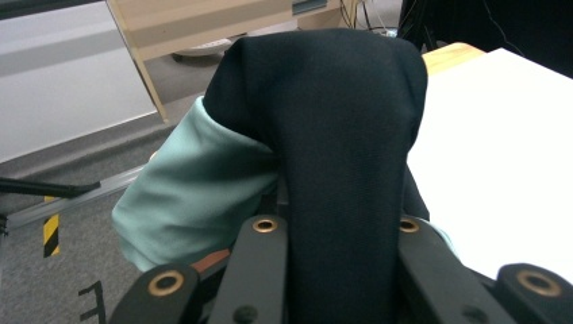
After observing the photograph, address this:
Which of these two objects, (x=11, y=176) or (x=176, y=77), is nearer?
(x=11, y=176)

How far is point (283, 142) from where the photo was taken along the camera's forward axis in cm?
7.8

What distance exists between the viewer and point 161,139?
141.6 centimetres

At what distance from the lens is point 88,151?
4.515 feet

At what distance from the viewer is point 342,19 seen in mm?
1686

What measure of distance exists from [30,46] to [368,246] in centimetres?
143.2

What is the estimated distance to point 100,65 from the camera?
1202 mm

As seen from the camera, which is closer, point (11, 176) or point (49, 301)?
point (49, 301)

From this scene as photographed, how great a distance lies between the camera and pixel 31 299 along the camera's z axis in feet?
3.109

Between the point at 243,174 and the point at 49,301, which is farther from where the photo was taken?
the point at 49,301

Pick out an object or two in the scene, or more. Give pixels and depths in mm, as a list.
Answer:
- black garment (338, 135): 73 mm
- mint-green garment (196, 188): 107 mm

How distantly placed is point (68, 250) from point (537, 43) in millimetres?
1768

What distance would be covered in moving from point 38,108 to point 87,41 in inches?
13.82

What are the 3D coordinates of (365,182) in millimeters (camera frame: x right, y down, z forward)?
(19, 5, 72)

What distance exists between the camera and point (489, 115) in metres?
0.522

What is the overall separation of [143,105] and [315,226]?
1535 mm

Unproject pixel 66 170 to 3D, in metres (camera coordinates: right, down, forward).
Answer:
(-0.987, 0.039, 1.304)

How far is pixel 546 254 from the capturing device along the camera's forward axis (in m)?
0.349
